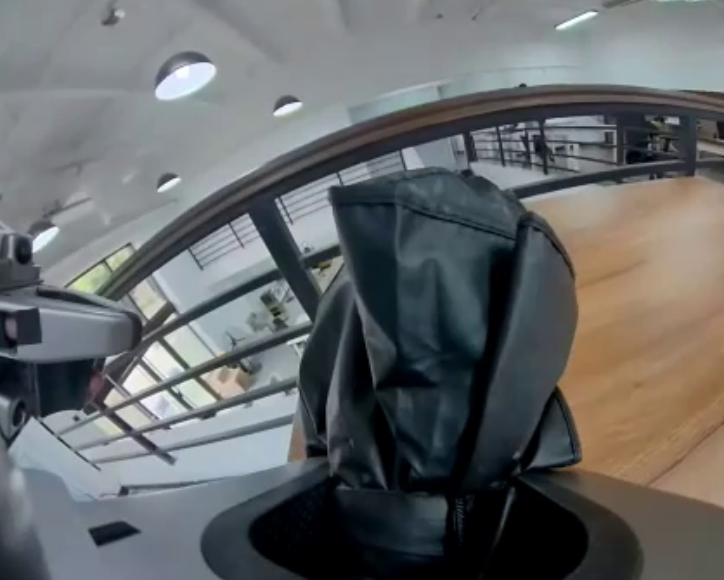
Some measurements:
By my estimate, pixel (246, 239) is 5.83 m from the camera.
Looking at pixel (302, 179) and pixel (300, 104), the camera sits closer to pixel (302, 179).
Looking through the camera, pixel (302, 198) is about 5.66 m away.
Measured from the camera, pixel (617, 260) is 0.21 m away.
A string stretched from pixel (413, 134) to pixel (302, 179) would measure 0.24 m.
The actual distance between pixel (246, 239) and pixel (303, 111) is close to 2.88 m.
The z-distance from the camera to pixel (413, 134) is 0.48 m.
